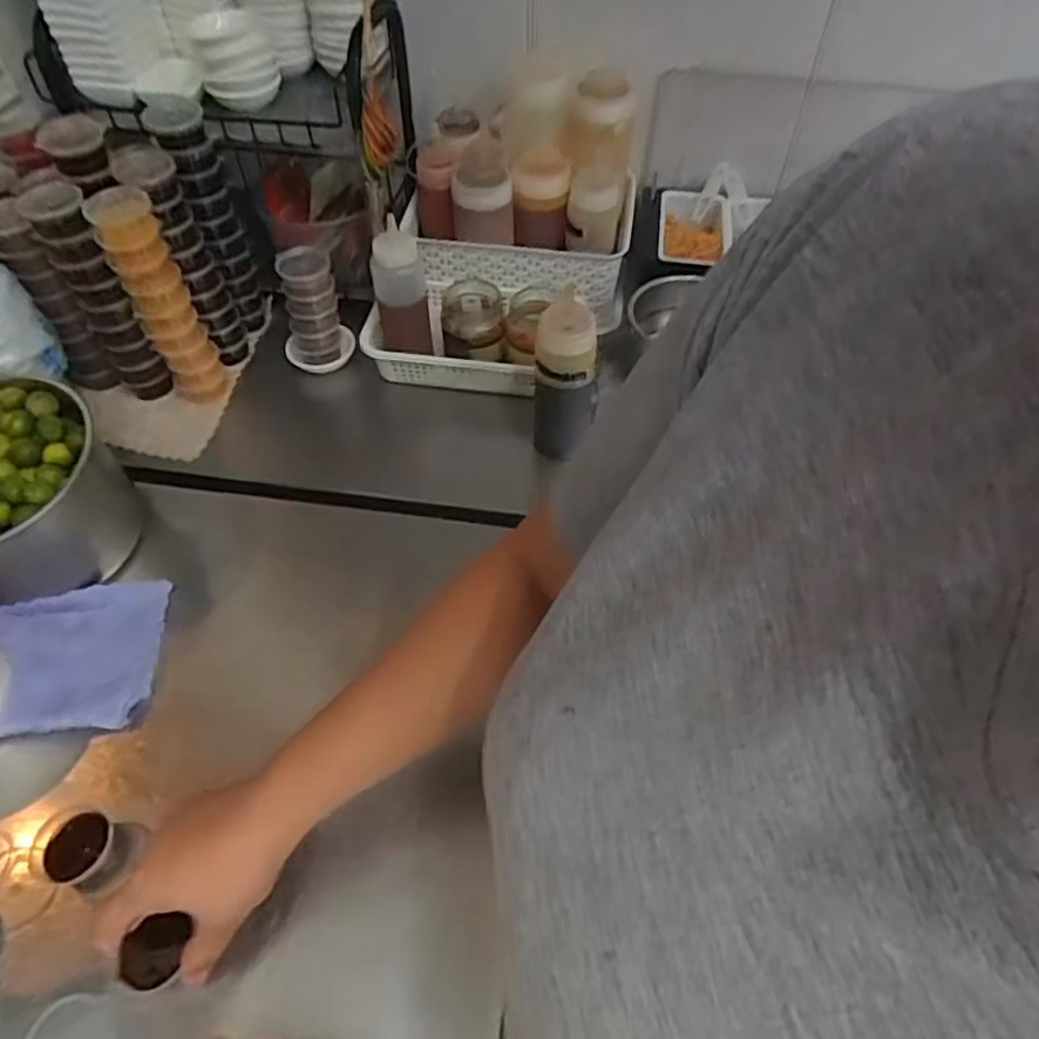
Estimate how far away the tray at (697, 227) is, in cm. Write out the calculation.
Endpoints: (695, 192), (696, 266)
True size: about 8.4 cm
Size in pixels = sqrt((696 - 695)^2 + (266 - 192)^2) = 74 px
Focal length: about 700 px
Distance from the camera = focal length * true size / size in pixels = 700 * 8.4 / 74 = 79.5 cm
